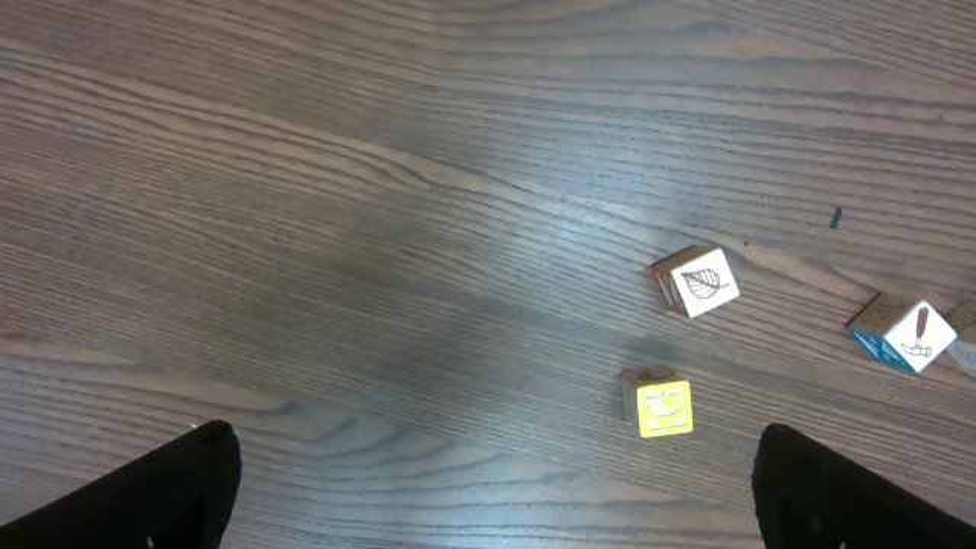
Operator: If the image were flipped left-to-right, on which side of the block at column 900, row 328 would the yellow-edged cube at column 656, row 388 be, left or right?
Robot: right
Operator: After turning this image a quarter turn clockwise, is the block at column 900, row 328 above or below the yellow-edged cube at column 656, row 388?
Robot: below
